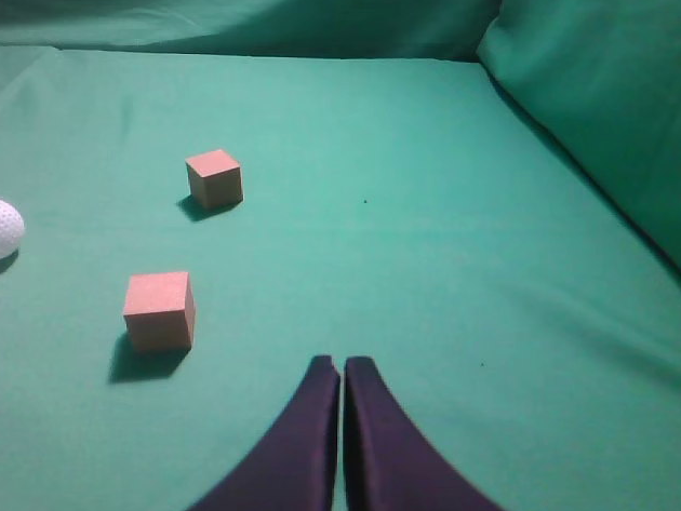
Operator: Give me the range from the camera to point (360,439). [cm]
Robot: around 8.4 cm
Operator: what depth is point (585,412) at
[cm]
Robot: around 26.2 cm
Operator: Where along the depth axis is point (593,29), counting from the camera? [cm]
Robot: around 43.0 cm
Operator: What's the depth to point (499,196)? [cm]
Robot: around 41.0 cm
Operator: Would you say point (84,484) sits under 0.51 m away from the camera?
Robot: yep
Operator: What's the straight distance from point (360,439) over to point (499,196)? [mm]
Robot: around 356 mm
